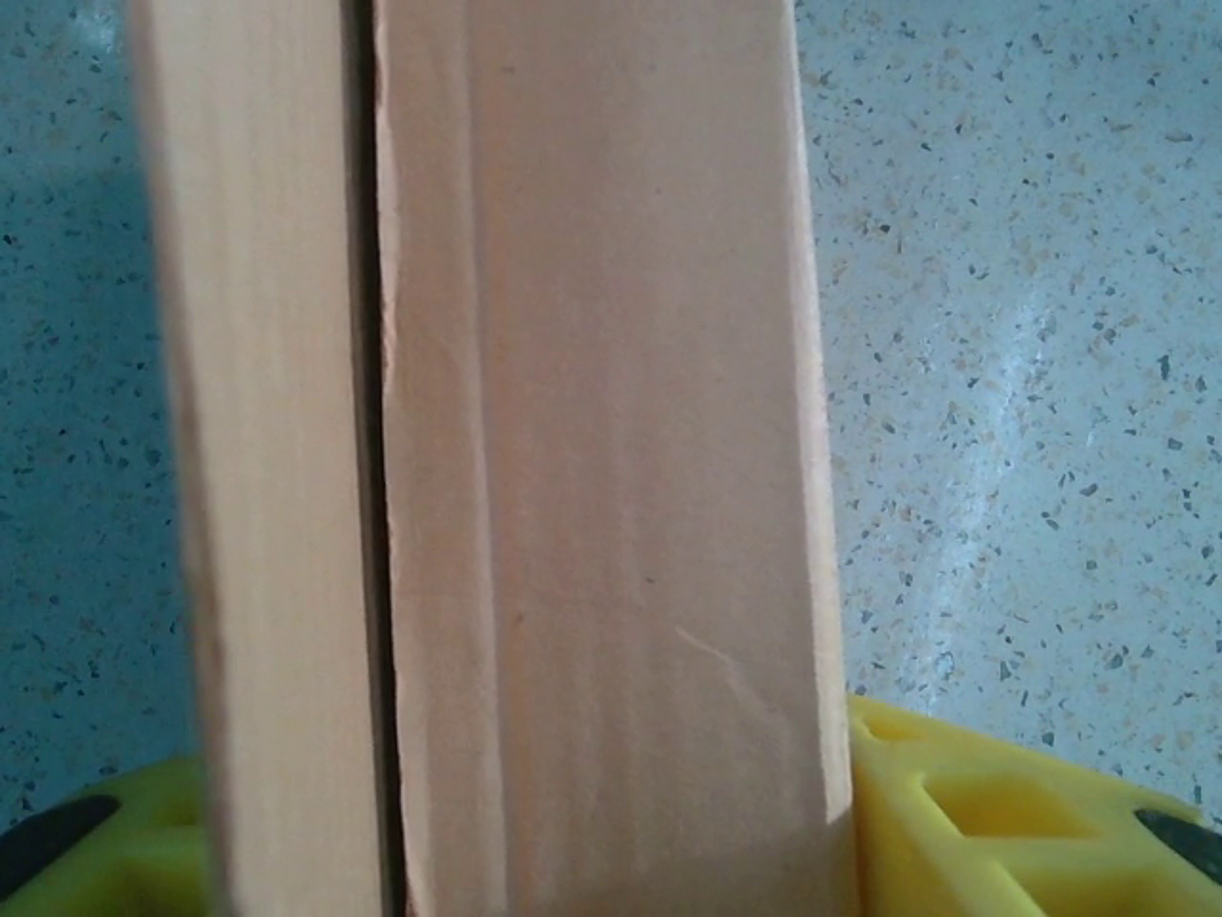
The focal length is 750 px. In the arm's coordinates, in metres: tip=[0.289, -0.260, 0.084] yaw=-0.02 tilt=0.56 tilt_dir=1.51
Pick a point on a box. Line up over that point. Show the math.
Box: at (592, 478)
Where the gripper would land: (621, 730)
Gap right in the image ≈ -0.003 m
Gap up in the image ≈ 0.030 m
Image right, in the arm's axes = (cos(yaw), sin(yaw)) = (cos(-0.02), sin(-0.02)) = (1.000, -0.020)
Image up, in the arm's axes = (-sin(yaw), cos(yaw)) = (0.020, 1.000)
Move = gap right × image right + gap up × image up = -0.003 × (1.000, -0.020) + 0.030 × (0.020, 1.000) = (-0.002, 0.030) m
Goal = tip + move = (0.289, -0.260) + (-0.002, 0.030) = (0.287, -0.230) m
Length of the move = √((-0.002)² + 0.030²) = 0.030 m
Lined up already (within 0.02 m)? 0.030 ≥ 0.02, so no
